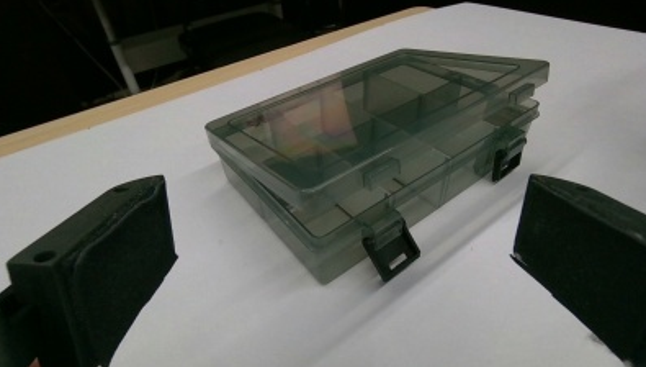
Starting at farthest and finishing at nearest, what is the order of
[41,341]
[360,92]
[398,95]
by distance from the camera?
[360,92]
[398,95]
[41,341]

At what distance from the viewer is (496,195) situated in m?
0.24

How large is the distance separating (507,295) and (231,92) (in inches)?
12.91

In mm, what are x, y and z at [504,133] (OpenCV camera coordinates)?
(119, -33, 233)

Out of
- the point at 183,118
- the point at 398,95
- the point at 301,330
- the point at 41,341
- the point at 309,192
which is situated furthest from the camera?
the point at 183,118

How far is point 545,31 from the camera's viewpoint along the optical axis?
467 mm

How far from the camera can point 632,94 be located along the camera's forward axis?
331mm

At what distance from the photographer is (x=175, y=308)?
19.1 centimetres

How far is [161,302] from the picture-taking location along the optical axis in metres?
0.19

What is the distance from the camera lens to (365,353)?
0.17 m

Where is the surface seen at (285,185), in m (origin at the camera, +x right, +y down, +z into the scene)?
(-0.017, 0.001, 0.162)

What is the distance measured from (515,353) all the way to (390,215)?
0.09 meters

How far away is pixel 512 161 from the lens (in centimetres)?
24.7

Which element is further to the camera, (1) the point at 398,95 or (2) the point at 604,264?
(1) the point at 398,95

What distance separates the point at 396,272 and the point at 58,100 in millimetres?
1877

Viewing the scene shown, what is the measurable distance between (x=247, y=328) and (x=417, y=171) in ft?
0.42

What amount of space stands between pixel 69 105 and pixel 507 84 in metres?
1.89

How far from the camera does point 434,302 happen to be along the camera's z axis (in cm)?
18.3

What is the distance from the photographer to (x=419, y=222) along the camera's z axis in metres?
0.23

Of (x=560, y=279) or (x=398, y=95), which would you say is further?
(x=398, y=95)

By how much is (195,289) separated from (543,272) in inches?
7.02

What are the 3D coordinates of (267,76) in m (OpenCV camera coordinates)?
(-0.066, -0.126, 0.418)
